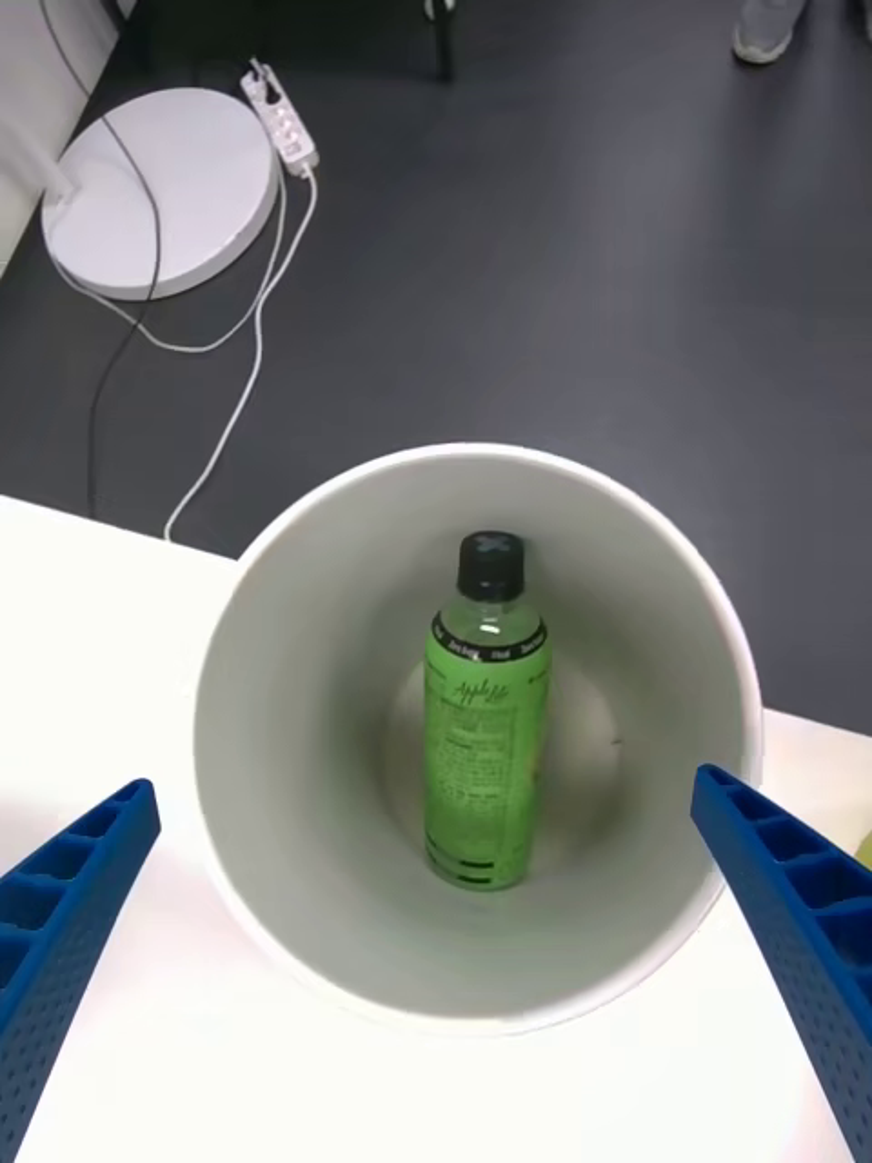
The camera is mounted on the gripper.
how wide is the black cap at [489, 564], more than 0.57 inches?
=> Yes
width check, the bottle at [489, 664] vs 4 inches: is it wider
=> No
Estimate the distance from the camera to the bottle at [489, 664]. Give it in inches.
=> Approximately 12.8 inches.
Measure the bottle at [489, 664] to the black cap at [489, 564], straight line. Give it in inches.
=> Around 1.8 inches.
